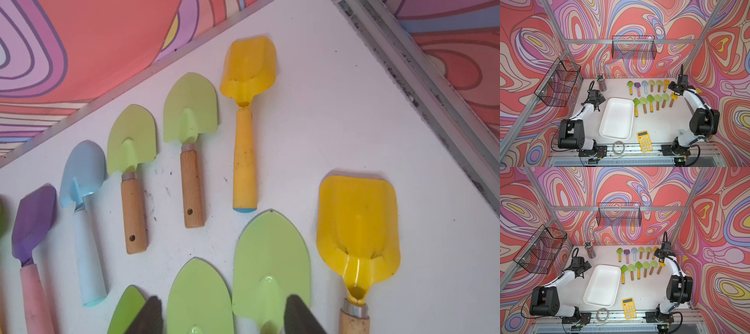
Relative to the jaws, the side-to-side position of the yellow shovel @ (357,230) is 5 inches right.
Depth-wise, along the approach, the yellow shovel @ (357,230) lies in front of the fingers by 5 inches.
